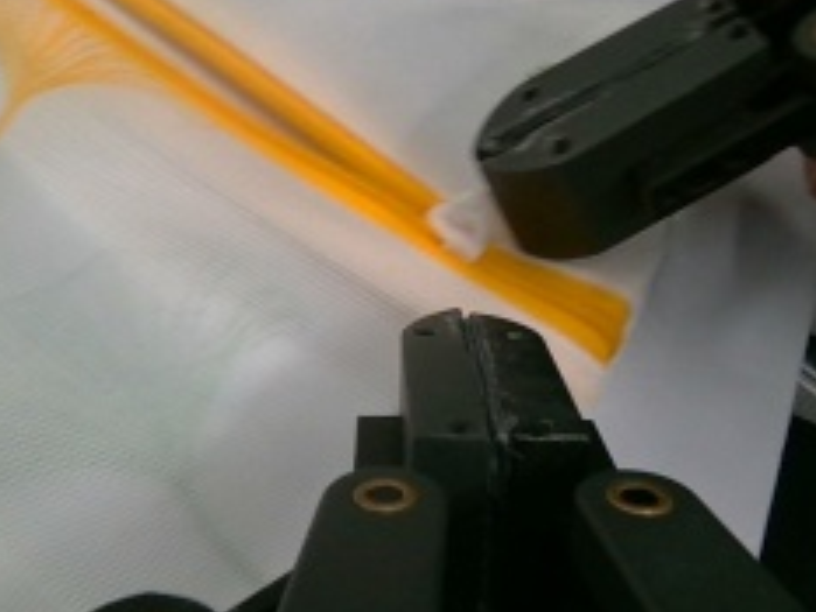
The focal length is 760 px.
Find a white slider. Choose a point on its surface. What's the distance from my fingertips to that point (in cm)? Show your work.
Where the fingertips would meet: at (453, 418), depth ~ 11.4 cm
White slider: at (460, 222), depth ~ 12.8 cm
Ahead = object depth - fingertip depth = 12.8 - 11.4 = 1.4 cm
Right of the fingertips ~ 0.2 cm
Down from the fingertips ~ -3.2 cm
Distance = sqrt(ahead**2 + right**2 + down**2) = sqrt(1.4**2 + 0.2**2 + (-3.2)**2) = 3.5 cm
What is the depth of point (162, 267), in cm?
10.7
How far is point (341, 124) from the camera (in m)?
0.13
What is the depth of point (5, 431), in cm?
9.0
